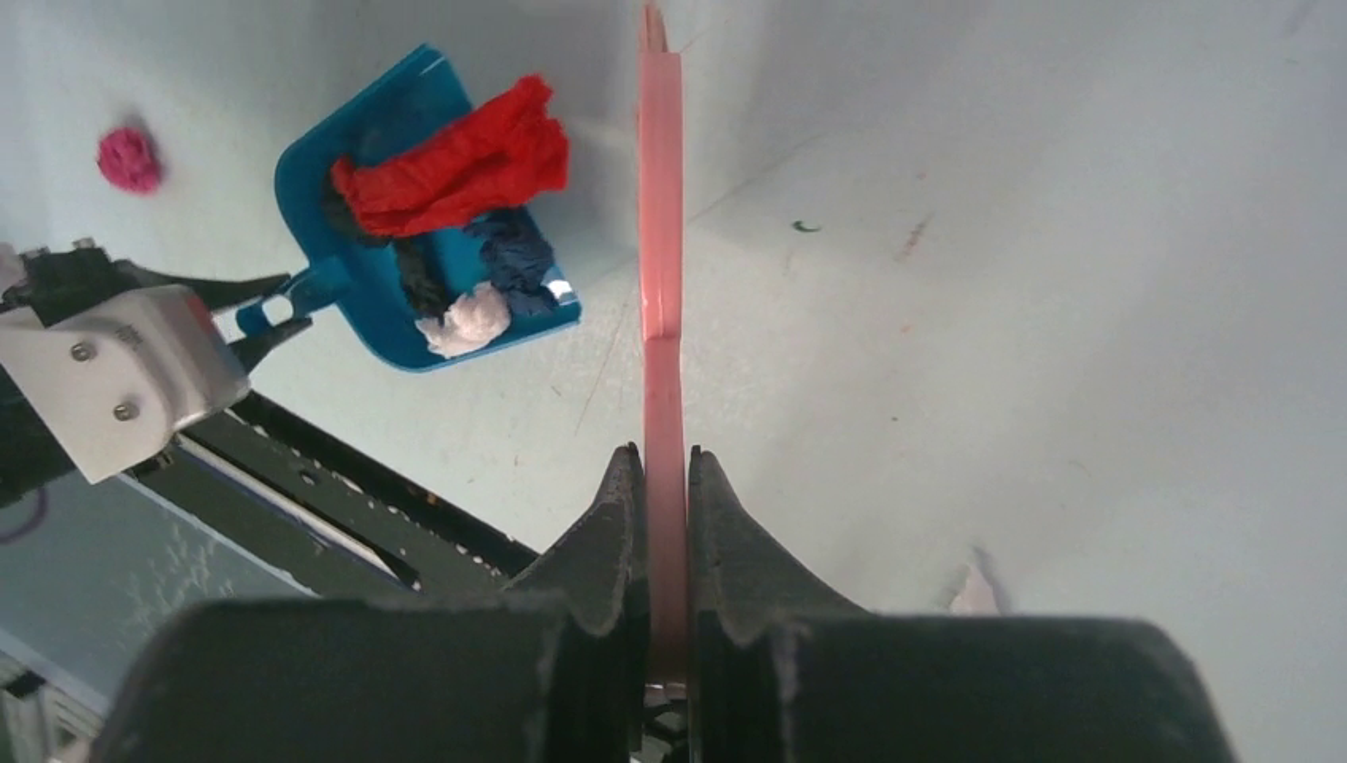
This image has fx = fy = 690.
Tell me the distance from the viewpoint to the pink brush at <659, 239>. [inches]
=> 5.9 inches
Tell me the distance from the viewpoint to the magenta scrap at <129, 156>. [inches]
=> 15.5 inches
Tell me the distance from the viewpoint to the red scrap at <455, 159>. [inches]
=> 10.6 inches
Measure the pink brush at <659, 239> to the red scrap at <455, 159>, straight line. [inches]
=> 6.2 inches
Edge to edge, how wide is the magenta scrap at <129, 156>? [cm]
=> 3.4 centimetres
